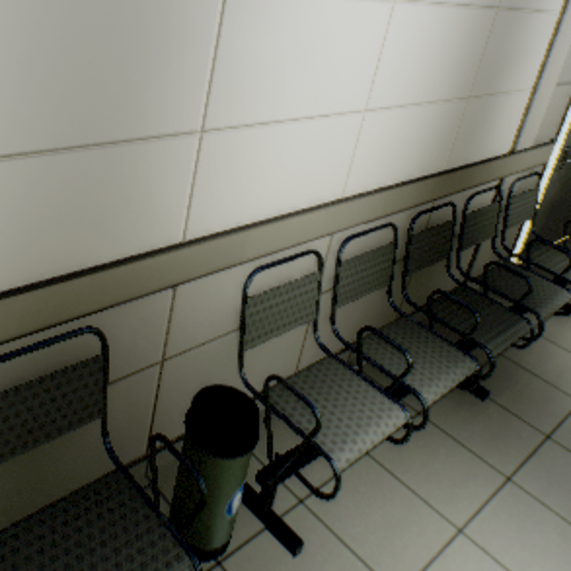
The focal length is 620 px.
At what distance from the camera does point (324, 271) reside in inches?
129

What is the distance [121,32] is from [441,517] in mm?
2564

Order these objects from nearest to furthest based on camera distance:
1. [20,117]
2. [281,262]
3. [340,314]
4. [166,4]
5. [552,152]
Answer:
[20,117]
[166,4]
[281,262]
[340,314]
[552,152]

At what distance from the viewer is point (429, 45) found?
9.69 feet

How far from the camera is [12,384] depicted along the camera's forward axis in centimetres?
206

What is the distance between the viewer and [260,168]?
2457 millimetres

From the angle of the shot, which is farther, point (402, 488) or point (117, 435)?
point (402, 488)

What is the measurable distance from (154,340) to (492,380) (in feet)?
7.97

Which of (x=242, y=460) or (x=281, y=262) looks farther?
(x=281, y=262)

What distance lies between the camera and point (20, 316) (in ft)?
6.12

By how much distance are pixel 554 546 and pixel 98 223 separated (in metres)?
2.51

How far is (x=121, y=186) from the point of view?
77.3 inches

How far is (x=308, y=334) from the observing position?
11.4 feet

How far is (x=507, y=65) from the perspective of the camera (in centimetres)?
371

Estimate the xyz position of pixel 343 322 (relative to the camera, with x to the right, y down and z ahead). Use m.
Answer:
(0.31, 0.17, 3.73)

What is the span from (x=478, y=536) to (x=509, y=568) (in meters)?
0.15

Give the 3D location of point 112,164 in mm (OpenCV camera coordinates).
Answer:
(-551, -383, 1886)

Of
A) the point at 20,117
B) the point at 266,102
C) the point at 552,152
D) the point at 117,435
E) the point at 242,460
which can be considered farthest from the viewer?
the point at 552,152

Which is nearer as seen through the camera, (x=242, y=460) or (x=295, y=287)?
(x=242, y=460)

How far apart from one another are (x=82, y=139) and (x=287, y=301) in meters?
1.43

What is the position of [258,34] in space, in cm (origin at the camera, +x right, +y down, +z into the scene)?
(-9, -88, 207)

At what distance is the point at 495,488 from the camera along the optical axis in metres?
3.43

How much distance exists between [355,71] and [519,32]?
1552mm
